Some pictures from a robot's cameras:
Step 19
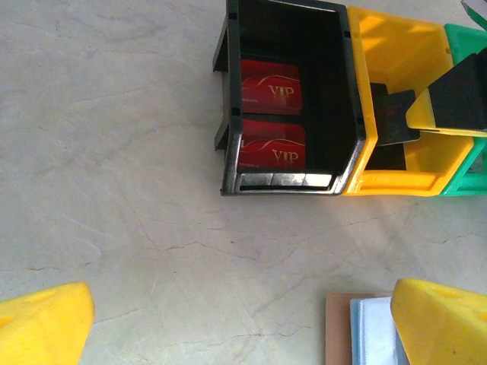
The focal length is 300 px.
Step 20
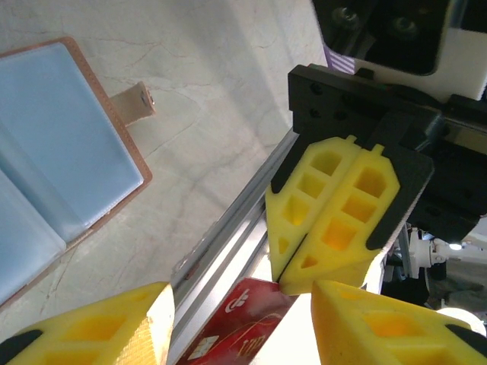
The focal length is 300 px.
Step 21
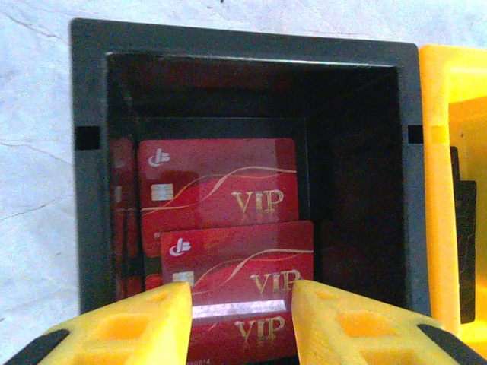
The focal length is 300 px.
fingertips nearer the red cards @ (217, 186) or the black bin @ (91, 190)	The black bin
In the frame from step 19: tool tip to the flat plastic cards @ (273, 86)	0.277 metres
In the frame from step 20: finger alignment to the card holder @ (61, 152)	Left by 0.100 metres, up by 0.015 metres
